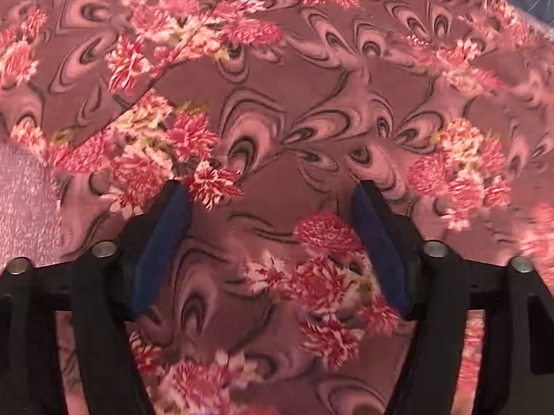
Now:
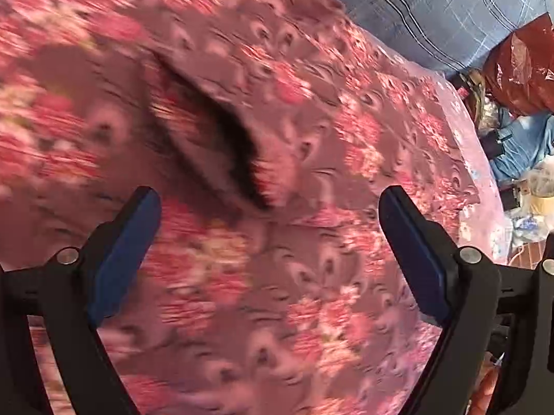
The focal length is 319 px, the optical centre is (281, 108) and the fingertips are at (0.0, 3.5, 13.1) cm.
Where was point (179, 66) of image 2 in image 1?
[330, 62]
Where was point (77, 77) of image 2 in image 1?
[212, 89]
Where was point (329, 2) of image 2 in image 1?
out of view
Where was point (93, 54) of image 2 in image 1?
[228, 63]
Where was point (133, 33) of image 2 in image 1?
[271, 36]
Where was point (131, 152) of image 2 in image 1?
[282, 164]
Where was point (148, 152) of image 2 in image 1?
[298, 161]
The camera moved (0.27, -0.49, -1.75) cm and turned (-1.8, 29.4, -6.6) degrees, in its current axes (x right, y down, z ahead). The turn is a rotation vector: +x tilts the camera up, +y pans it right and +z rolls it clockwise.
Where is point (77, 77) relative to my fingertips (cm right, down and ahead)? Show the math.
In image 1: (212, 89)
Lens distortion: too large to triangulate
Depth ≈ 11.5 cm
Right of the camera ≈ -8.7 cm
Down from the camera ≈ -1.3 cm
Offset = (right, down, depth) − fingertips = (-8.7, -1.3, 11.5) − (0.0, 3.5, 13.1) = (-8.7, -4.8, -1.6) cm
If I closed now, would that point be between the fingertips? no
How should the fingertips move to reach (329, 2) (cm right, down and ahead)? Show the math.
In image 1: out of view, so can't triangulate
Depth ≈ 27.9 cm
Right of the camera ≈ 4.4 cm
Down from the camera ≈ -9.7 cm
Offset = (right, down, depth) − fingertips = (4.4, -9.7, 27.9) − (0.0, 3.5, 13.1) = (4.4, -13.2, 14.8) cm
If I closed now, would that point be between the fingertips? no
